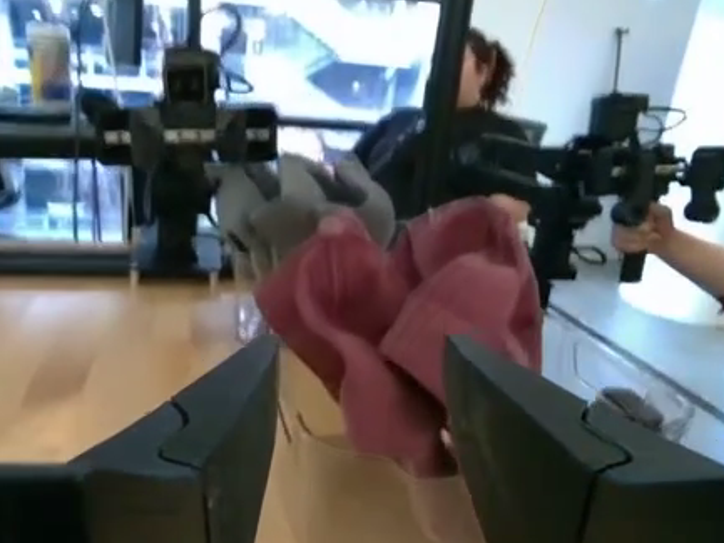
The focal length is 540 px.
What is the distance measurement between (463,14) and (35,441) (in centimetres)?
72.8

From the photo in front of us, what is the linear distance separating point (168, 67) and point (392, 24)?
2.85 metres

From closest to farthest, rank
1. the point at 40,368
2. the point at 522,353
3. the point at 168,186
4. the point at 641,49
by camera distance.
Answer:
1. the point at 522,353
2. the point at 40,368
3. the point at 168,186
4. the point at 641,49

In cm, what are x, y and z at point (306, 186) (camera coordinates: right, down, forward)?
(-5.5, -8.4, 52.8)

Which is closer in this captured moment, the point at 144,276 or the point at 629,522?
the point at 629,522

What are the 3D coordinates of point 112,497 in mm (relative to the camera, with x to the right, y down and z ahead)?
(-16, 14, 33)

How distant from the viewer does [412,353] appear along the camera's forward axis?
0.27 m

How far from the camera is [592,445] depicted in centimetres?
6.7

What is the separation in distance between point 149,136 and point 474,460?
0.52 meters

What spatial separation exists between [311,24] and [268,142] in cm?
266.7

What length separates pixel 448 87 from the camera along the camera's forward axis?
0.79 meters

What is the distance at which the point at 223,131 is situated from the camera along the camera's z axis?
55.6 cm

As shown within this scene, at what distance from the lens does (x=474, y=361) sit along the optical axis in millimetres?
93

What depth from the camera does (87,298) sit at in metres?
0.65

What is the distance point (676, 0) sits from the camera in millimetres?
2820

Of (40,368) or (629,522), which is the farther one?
(40,368)

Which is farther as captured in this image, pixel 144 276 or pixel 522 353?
pixel 144 276

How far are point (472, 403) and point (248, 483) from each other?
0.04 m

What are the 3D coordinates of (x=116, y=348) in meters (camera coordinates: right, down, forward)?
(-0.257, 0.080, 0.544)

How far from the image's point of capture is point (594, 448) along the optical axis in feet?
0.22

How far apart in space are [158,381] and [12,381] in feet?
0.42

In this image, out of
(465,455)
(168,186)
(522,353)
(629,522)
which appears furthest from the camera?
(168,186)

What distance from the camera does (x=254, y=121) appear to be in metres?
0.57
